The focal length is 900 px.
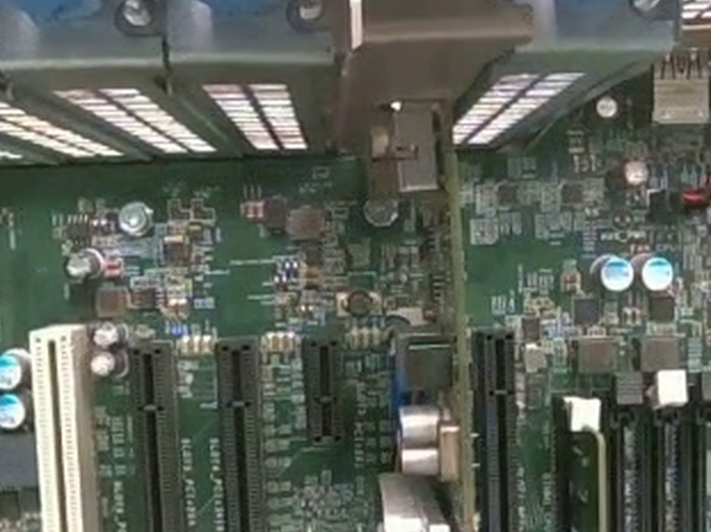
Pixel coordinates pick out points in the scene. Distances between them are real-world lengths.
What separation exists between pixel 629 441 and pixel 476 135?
8.5 centimetres

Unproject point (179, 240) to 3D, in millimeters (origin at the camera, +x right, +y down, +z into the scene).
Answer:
(-42, -6, 217)

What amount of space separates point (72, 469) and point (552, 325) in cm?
11.8

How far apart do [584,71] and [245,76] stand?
0.149 ft

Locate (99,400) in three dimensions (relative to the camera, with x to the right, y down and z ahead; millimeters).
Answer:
(-61, 32, 216)

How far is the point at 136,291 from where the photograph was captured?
0.711 ft

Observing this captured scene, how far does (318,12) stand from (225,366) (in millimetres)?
122

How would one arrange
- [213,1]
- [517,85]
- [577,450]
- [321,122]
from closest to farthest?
[213,1], [517,85], [321,122], [577,450]

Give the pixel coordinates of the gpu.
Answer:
[426,505]

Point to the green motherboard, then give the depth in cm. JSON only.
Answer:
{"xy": [257, 277], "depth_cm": 21.7}

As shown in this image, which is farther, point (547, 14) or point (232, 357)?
point (232, 357)

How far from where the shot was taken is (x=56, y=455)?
0.21 meters

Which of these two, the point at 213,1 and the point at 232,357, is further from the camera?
the point at 232,357

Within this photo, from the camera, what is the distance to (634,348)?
218 mm

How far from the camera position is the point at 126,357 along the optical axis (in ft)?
0.70

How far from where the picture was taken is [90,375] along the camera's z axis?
21.4 cm

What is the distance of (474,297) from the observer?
0.22 metres

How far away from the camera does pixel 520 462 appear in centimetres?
21.8

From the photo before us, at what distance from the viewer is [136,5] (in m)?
0.11
